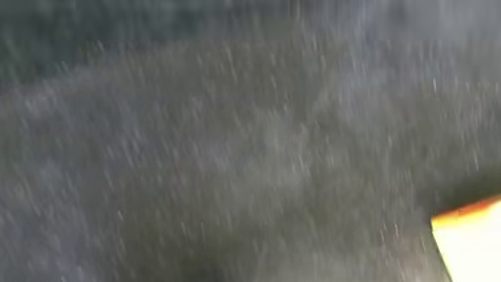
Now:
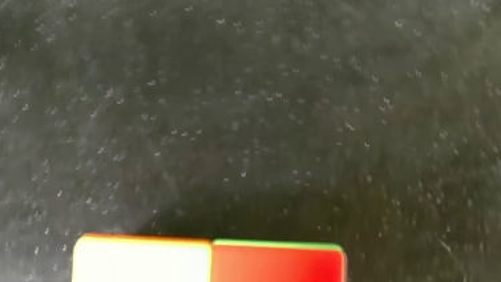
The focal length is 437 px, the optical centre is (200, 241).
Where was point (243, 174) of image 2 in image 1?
[476, 162]
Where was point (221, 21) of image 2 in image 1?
[433, 84]
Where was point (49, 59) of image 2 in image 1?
[349, 130]
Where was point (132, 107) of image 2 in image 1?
[403, 143]
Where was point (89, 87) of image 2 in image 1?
[377, 139]
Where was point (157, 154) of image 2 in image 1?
[426, 165]
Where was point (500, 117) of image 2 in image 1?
out of view
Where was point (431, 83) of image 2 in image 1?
out of view
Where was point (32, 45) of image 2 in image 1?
[337, 126]
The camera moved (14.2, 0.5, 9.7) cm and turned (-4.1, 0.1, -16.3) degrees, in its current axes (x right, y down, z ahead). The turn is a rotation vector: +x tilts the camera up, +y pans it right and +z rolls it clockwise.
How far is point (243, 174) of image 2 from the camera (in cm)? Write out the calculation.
Same point in image 1: (476, 162)
Lens distortion: small
Without the rotation = (476, 162) rotated by (4.1, -0.1, 16.3) degrees = (493, 212)
Shift in x = 493 − 243 = 250 px
Pixels from centre = 493 − 200 = 293 px
Depth = (focal length × move right − pixels from centre × move ahead) / shift = (437 × 14.2 − 293 × 9.7) / 250 = (6205.4 − 2842.1) / 250 = 3363.3 / 250 = 13.5 cm
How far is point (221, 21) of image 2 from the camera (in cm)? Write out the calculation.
Same point in image 1: (433, 84)
Lens distortion: small
Without the rotation = (433, 84) rotated by (4.1, -0.1, 16.3) degrees = (477, 123)
Shift in x = 477 − 221 = 256 px
Pixels from centre = 477 − 200 = 277 px
Depth = (focal length × move right − pixels from centre × move ahead) / shift = (437 × 14.2 − 277 × 9.7) / 256 = (6205.4 − 2686.9) / 256 = 3518.5 / 256 = 13.7 cm
